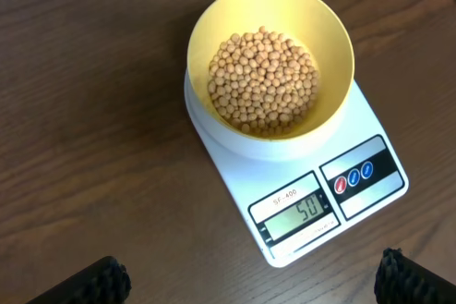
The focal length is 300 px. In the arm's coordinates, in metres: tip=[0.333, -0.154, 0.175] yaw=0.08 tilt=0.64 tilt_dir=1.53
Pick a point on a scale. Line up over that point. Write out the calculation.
Scale: pixel (298, 183)
Where the gripper would land: (233, 240)
Offset right in the picture ~ 0.055 m
Offset up in the picture ~ 0.050 m
Picture right, in the arm's axes = (cos(yaw), sin(yaw)) = (cos(0.08), sin(0.08)) = (0.997, 0.080)
Picture up, in the arm's axes = (-sin(yaw), cos(yaw)) = (-0.080, 0.997)
Move = offset right * picture right + offset up * picture up = 0.055 * (0.997, 0.080) + 0.050 * (-0.080, 0.997) = (0.051, 0.054) m
Goal = tip + move = (0.333, -0.154) + (0.051, 0.054) = (0.384, -0.100) m
Length of the move = sqrt(0.051**2 + 0.054**2) = 0.074 m
Lined up before moving (within 0.02 m)? 0.074 >= 0.02, so no
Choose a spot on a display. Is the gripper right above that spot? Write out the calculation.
Display: pixel (301, 214)
Where the gripper would land: (233, 240)
Offset right in the picture ~ 0.058 m
Offset up in the picture ~ 0.023 m
Picture right, in the arm's axes = (cos(yaw), sin(yaw)) = (cos(0.08), sin(0.08)) = (0.997, 0.080)
Picture up, in the arm's axes = (-sin(yaw), cos(yaw)) = (-0.080, 0.997)
Move = offset right * picture right + offset up * picture up = 0.058 * (0.997, 0.080) + 0.023 * (-0.080, 0.997) = (0.056, 0.028) m
Goal = tip + move = (0.333, -0.154) + (0.056, 0.028) = (0.389, -0.126) m
Length of the move = sqrt(0.056**2 + 0.028**2) = 0.063 m
Lined up (within 0.02 m)? 0.063 >= 0.02, so no
